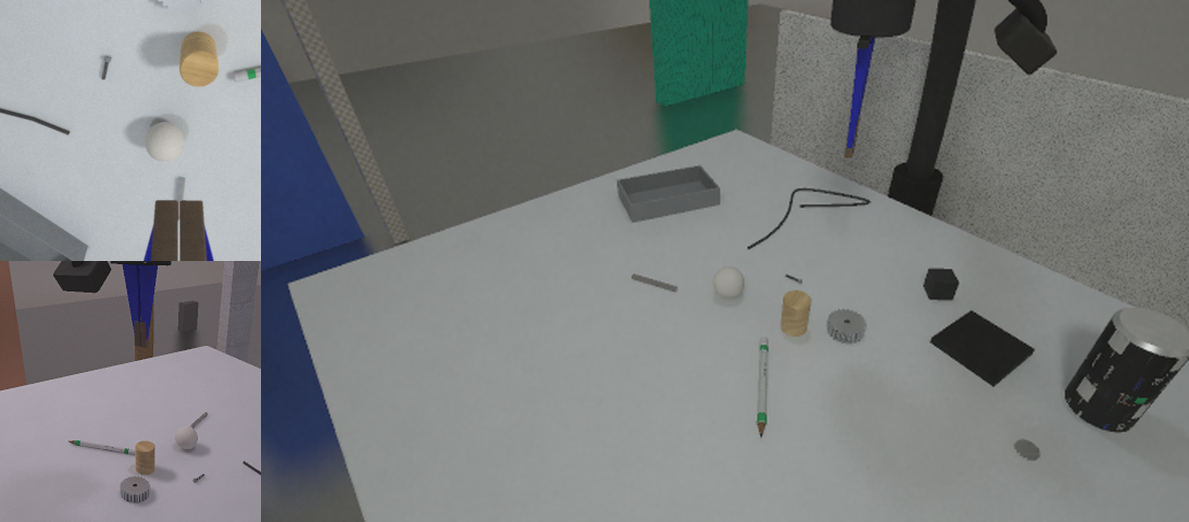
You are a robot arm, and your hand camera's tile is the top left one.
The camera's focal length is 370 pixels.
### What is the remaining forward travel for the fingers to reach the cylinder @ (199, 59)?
18.9 centimetres.

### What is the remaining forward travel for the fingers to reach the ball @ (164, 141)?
20.0 centimetres.

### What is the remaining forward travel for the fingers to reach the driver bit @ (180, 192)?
22.9 centimetres.

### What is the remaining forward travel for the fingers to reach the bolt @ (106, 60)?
23.3 centimetres.

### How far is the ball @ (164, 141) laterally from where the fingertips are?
Left 1.4 centimetres.

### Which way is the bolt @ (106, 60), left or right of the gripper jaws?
Left.

